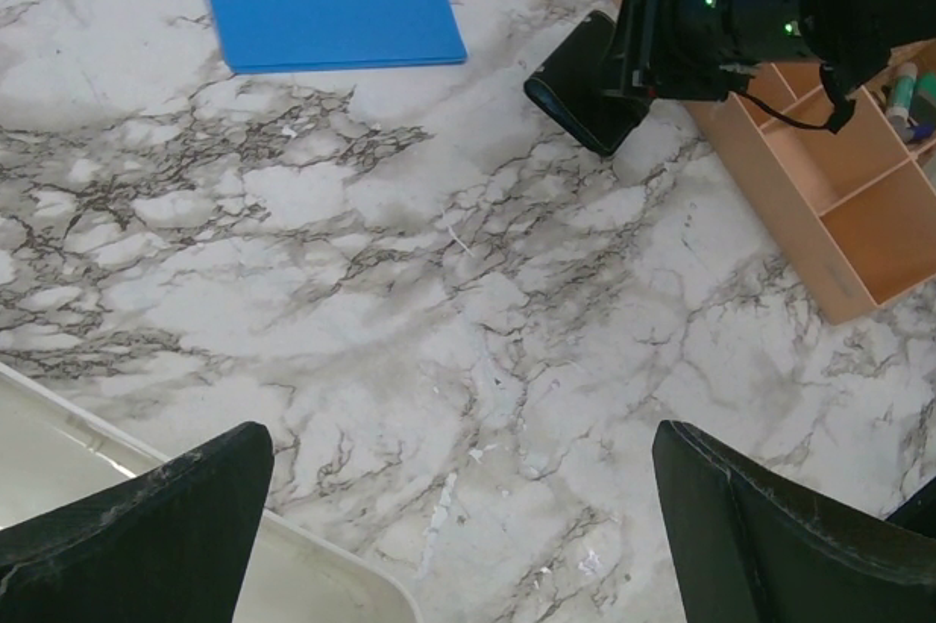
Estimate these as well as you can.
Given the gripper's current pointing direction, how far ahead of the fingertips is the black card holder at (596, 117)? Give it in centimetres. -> 35.4 cm ahead.
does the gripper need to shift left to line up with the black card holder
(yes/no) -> no
